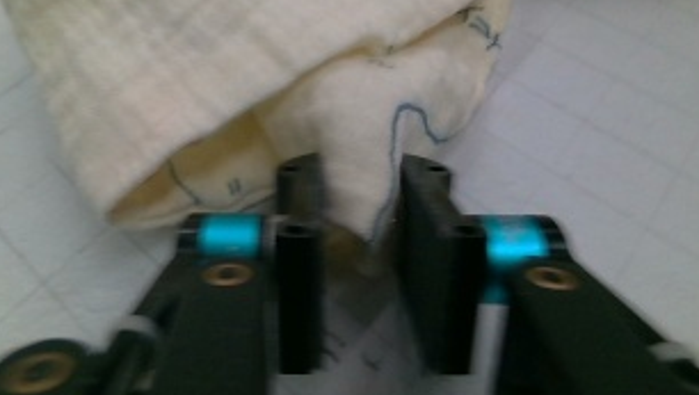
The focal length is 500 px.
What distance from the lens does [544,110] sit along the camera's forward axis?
0.136 m

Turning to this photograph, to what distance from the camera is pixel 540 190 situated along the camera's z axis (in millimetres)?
124

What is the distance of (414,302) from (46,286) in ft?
0.261

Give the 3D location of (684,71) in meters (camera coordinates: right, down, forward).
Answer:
(0.094, -0.036, 0.145)

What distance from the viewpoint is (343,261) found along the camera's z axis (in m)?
0.097

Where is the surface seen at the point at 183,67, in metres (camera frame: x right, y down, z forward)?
(-0.029, -0.023, 0.084)

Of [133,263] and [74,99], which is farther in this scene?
[133,263]

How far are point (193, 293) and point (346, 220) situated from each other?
31 mm

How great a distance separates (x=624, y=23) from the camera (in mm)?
153

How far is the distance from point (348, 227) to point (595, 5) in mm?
122

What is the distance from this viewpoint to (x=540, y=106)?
13.7cm

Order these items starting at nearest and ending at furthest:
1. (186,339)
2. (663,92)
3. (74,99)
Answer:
(186,339) → (74,99) → (663,92)

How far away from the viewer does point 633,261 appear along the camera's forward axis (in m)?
0.116

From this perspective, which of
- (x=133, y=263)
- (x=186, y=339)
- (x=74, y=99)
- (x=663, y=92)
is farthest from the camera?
(x=663, y=92)

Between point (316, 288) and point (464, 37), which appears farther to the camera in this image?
point (464, 37)

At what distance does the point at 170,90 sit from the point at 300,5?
29mm

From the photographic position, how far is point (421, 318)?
0.087 metres

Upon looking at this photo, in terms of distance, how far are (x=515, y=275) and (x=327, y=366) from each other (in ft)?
0.152

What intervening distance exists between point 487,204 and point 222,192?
0.062 metres

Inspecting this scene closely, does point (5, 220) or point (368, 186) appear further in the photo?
point (5, 220)

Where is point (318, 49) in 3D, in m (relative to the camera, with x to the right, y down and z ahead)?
(-0.006, -0.027, 0.089)

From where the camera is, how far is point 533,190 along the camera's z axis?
12.4cm

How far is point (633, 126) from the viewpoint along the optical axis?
13.5cm
